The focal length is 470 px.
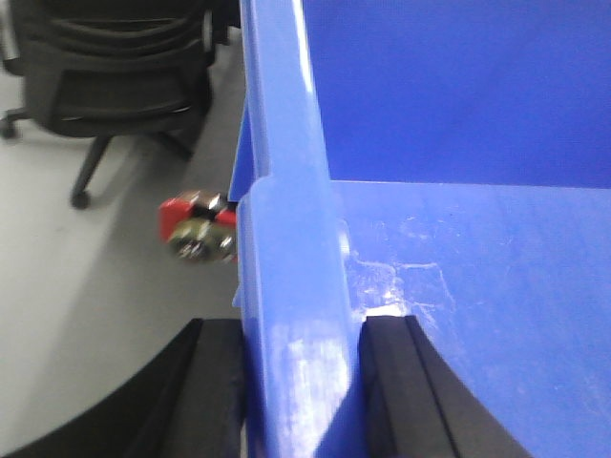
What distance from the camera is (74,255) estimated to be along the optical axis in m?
1.344

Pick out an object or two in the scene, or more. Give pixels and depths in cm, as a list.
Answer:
- blue bin [287,248]: 10.6 cm

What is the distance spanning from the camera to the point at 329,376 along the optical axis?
89 mm

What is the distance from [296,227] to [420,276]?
213 millimetres

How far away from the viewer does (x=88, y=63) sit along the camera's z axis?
1014 mm

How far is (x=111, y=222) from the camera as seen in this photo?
4.682ft

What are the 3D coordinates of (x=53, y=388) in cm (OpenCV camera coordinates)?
(-57.7, 43.7, 115.6)

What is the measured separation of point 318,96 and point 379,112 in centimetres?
3.9

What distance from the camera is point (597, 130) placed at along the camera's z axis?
0.315 meters

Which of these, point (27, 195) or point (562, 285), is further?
point (27, 195)

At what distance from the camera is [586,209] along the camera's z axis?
353 millimetres

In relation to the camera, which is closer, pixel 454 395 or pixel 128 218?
pixel 454 395

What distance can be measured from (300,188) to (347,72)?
161 millimetres

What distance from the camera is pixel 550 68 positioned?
260 millimetres

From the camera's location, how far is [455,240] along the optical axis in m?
0.319

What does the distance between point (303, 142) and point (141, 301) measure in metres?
1.305

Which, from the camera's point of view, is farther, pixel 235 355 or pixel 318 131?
pixel 318 131

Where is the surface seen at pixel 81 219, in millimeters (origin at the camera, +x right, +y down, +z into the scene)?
(-626, 33, 1415)
